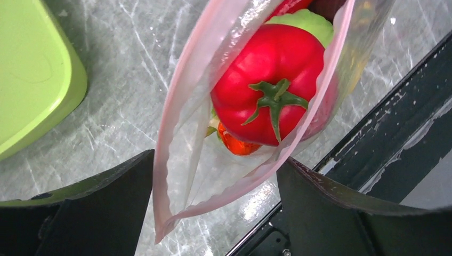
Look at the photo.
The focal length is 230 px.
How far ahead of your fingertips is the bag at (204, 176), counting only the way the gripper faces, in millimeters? About 81 mm.
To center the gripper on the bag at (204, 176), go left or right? Left.
